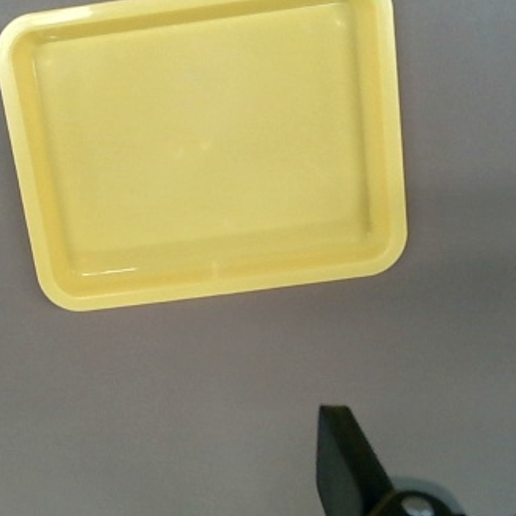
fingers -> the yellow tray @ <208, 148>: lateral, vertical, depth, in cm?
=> 3.4 centimeters right, 5.8 centimeters up and 39.7 centimeters forward
